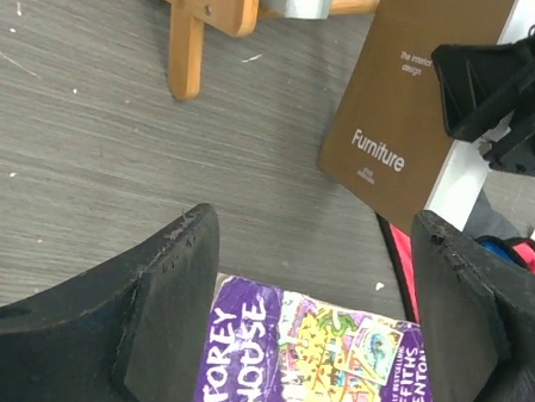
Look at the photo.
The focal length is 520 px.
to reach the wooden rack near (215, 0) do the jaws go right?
no
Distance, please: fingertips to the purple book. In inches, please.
8.7 inches
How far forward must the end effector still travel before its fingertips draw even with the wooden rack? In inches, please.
8.3 inches
